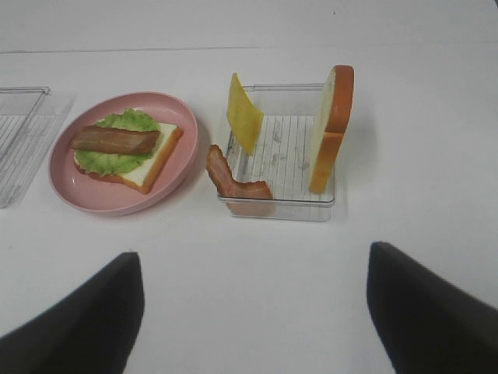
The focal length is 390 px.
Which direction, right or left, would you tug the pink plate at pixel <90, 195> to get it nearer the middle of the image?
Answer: right
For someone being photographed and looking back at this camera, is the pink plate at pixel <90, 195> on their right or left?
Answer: right
